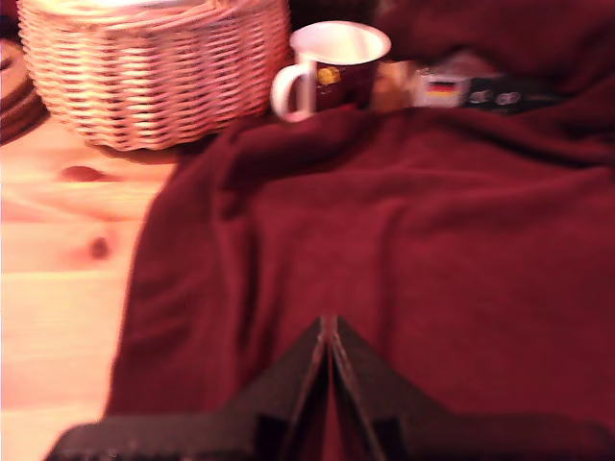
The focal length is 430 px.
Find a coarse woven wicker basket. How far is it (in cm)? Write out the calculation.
Location: (137, 77)
Opposite edges: (31, 75), (274, 75)
Span in pixels = 274 - 31 = 243 px
True span ≈ 19.9 cm
Depth = focal length * true span / span in pixels = 430 * 19.9 / 243 = 35.2 cm
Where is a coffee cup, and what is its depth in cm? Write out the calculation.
Location: (338, 53)
Opposite edges: (296, 61), (370, 89)
Span in pixels = sqrt((370 - 296)^2 + (89 - 61)^2) = 79 px
True span ≈ 7.2 cm
Depth = focal length * true span / span in pixels = 430 * 7.2 / 79 = 39.2 cm
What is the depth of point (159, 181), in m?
0.36
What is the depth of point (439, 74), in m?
0.41
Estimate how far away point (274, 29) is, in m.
0.38
